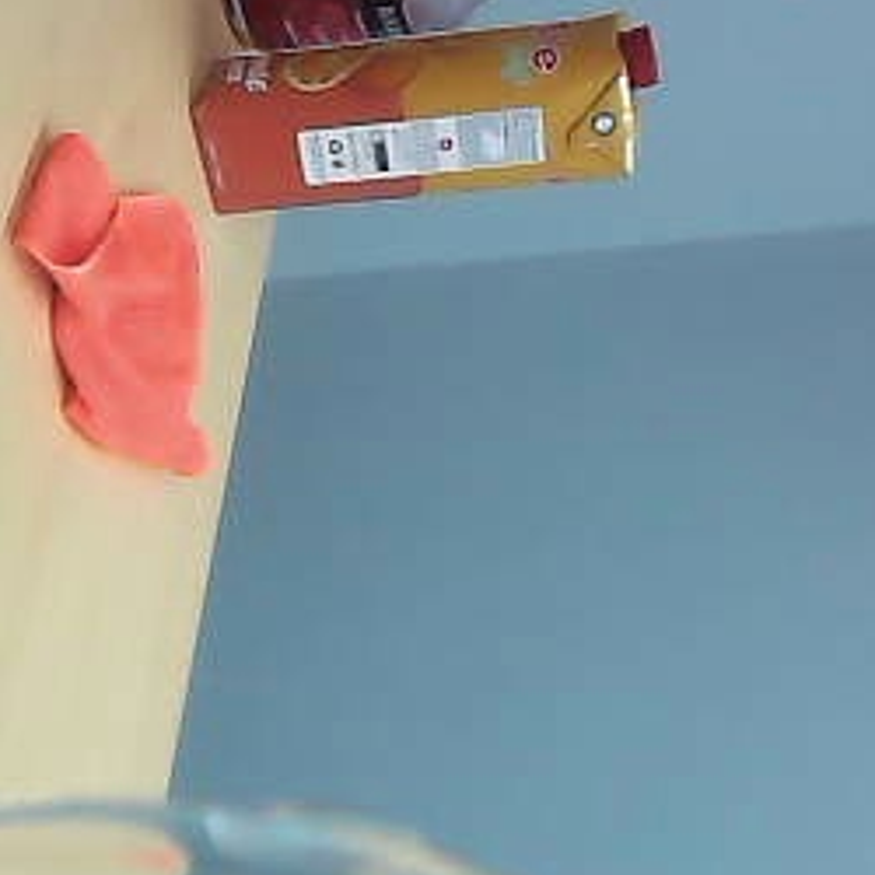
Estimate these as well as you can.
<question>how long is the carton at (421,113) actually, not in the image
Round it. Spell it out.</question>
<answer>Twenty-three centimetres.</answer>
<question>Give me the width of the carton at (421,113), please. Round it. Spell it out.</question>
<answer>Eight centimetres.</answer>
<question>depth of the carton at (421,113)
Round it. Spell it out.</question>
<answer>Eighty-four centimetres.</answer>
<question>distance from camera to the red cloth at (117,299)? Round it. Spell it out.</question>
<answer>Sixty-nine centimetres.</answer>
